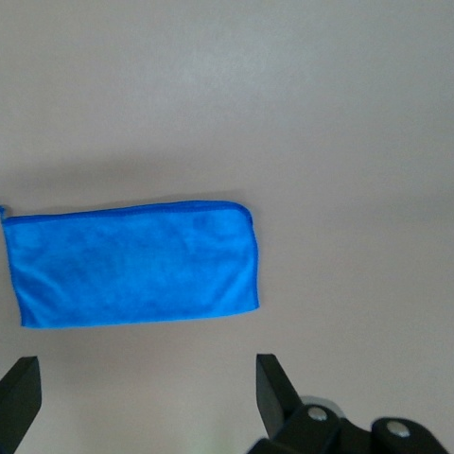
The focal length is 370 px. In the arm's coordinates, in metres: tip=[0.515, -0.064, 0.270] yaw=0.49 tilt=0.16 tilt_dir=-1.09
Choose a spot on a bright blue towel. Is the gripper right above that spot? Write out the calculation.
Bright blue towel: at (161, 262)
Spot straight below the gripper: (160, 216)
Gap right in the picture ≈ 0.000 m
Gap up in the picture ≈ -0.058 m
Picture right, in the arm's axes = (cos(yaw), sin(yaw)) = (cos(0.49), sin(0.49)) = (0.882, 0.471)
Picture up, in the arm's axes = (-sin(yaw), cos(yaw)) = (-0.471, 0.882)
Move = gap right × picture right + gap up × picture up = 0.000 × (0.882, 0.471) + (-0.058) × (-0.471, 0.882) = (0.027, -0.051) m
New position = tip + move = (0.515, -0.064) + (0.027, -0.051) = (0.542, -0.115) m
Distance to move = √(0.027² + (-0.051)²) = 0.058 m
Lined up (within 0.02 m)? 0.058 ≥ 0.02, so no
